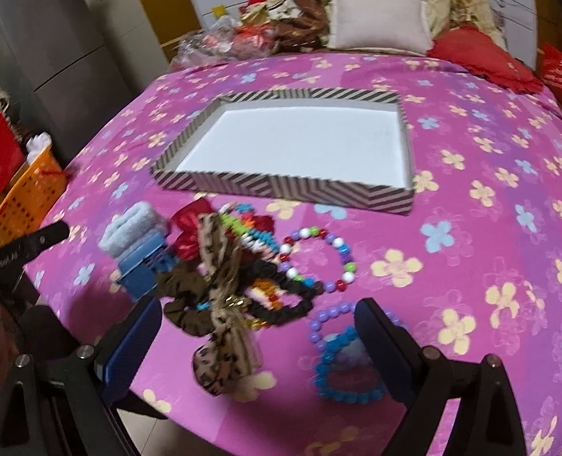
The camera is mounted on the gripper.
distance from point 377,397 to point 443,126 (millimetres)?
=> 378
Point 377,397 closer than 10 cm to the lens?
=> No
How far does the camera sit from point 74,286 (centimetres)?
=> 25.7
